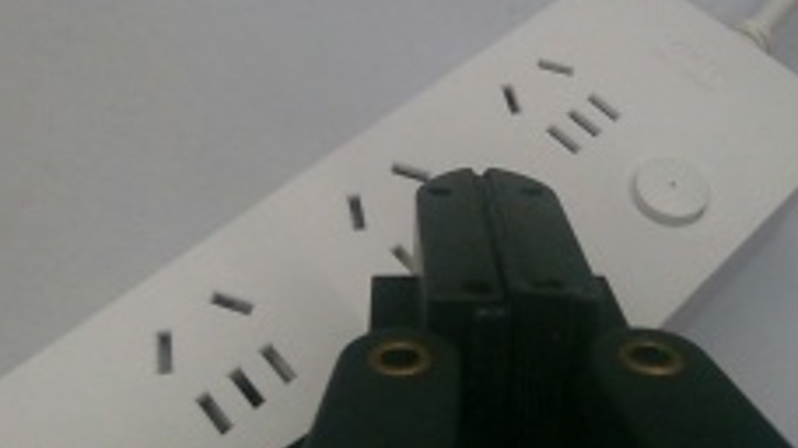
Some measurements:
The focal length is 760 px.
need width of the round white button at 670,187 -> about 1.4 centimetres
